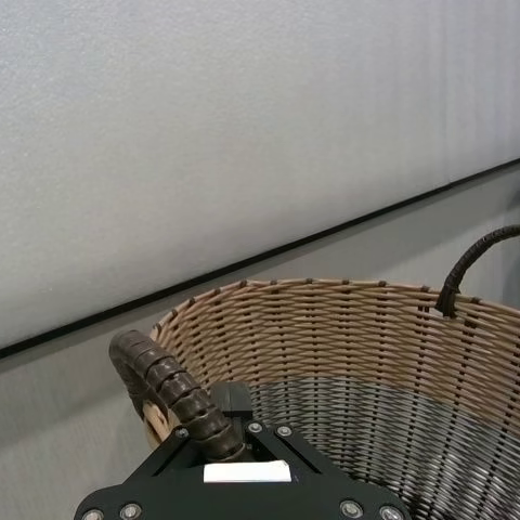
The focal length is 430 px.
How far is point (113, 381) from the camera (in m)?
0.55
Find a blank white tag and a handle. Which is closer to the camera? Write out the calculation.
Blank white tag: at (276, 470), depth ≈ 11.2 cm
Handle: at (154, 378), depth ≈ 13.5 cm
Depths: 11.2 < 13.5
Closer to the camera: blank white tag
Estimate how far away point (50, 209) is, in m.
0.47
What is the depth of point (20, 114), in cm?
43.8
